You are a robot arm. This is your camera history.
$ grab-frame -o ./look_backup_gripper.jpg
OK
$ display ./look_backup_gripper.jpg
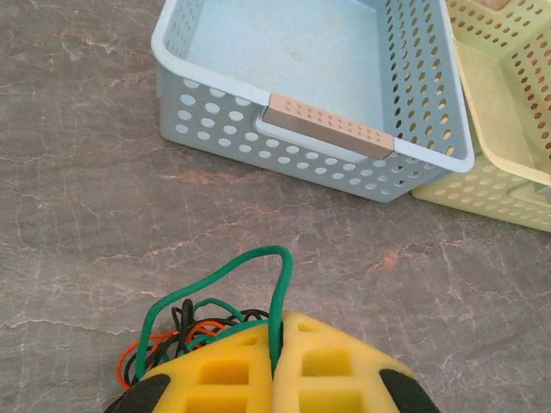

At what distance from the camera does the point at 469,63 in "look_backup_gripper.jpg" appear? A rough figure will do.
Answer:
roughly 437 mm
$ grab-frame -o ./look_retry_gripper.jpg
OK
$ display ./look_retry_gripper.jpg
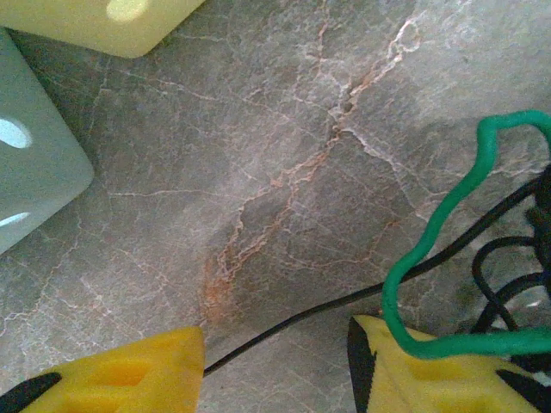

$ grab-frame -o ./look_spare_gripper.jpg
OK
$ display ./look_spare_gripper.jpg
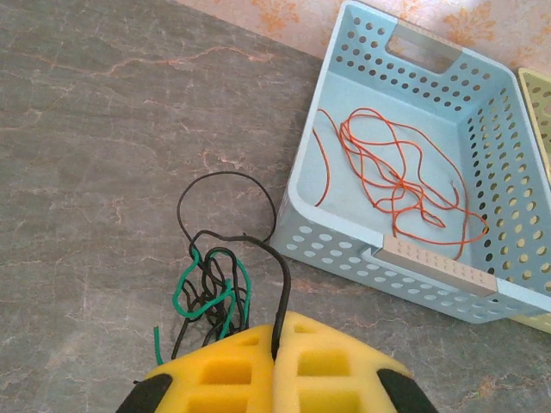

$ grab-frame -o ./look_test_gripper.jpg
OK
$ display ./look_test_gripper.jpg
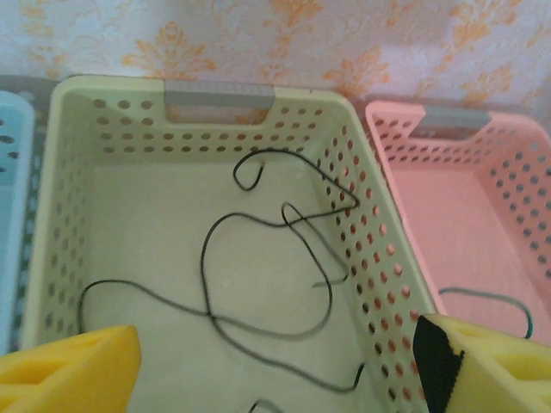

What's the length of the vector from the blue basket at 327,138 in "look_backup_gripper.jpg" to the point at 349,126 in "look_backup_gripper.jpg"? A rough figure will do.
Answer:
roughly 14 mm
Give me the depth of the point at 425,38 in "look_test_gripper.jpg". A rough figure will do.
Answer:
roughly 249 mm
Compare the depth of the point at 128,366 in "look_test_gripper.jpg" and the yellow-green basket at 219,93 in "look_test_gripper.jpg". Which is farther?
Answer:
the yellow-green basket at 219,93 in "look_test_gripper.jpg"
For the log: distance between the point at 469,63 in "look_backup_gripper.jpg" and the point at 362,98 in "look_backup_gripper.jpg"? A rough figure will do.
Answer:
roughly 215 mm
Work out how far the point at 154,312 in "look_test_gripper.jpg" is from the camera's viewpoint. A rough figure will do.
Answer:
roughly 234 mm
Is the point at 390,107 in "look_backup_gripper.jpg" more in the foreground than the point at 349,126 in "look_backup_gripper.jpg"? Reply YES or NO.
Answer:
NO
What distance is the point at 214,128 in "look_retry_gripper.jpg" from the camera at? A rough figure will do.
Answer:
roughly 90 mm
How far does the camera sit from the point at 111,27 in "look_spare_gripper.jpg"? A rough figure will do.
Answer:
roughly 368 mm
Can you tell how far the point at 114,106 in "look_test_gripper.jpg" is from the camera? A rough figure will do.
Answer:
roughly 226 mm
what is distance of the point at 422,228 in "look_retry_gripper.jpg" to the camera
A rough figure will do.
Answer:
roughly 84 mm
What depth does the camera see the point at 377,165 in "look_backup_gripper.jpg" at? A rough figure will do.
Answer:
roughly 233 mm
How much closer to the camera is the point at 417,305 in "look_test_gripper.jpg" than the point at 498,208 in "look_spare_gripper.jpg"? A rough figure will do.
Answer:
107 mm
